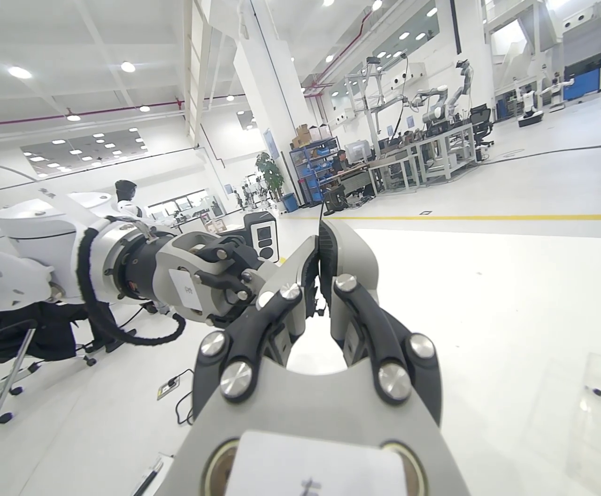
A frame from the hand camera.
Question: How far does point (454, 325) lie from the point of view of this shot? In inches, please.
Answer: approximately 12.5 in

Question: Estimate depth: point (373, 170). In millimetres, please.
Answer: approximately 4410 mm

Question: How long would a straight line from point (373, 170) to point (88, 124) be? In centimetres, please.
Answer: approximately 765.5 cm

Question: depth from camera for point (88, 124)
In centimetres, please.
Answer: approximately 563.2 cm

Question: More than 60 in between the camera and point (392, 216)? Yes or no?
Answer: yes

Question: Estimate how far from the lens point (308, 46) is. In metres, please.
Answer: approximately 5.902 m

